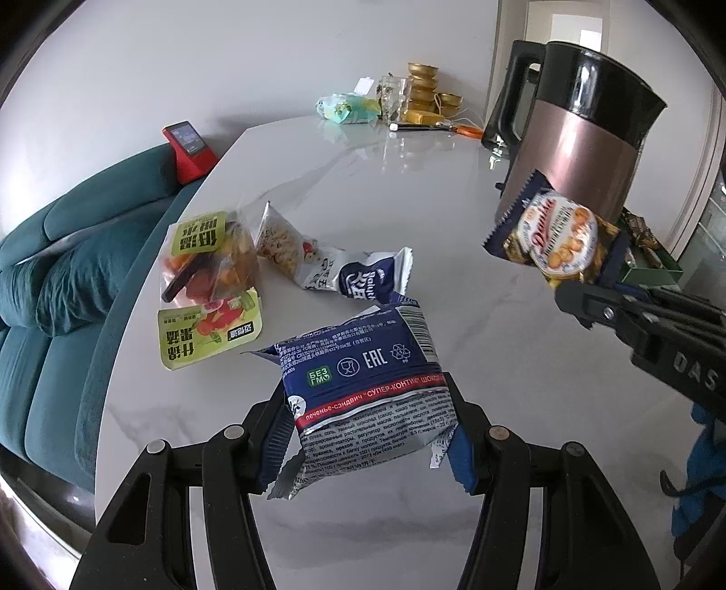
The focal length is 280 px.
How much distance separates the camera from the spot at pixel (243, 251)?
17.5 centimetres.

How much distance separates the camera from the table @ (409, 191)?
33.5 centimetres.

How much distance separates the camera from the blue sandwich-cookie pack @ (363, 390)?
8.6 centimetres.

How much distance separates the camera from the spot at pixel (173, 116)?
63.2 centimetres.

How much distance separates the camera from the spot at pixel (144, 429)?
12.4 centimetres.

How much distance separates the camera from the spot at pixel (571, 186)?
18.5 centimetres.

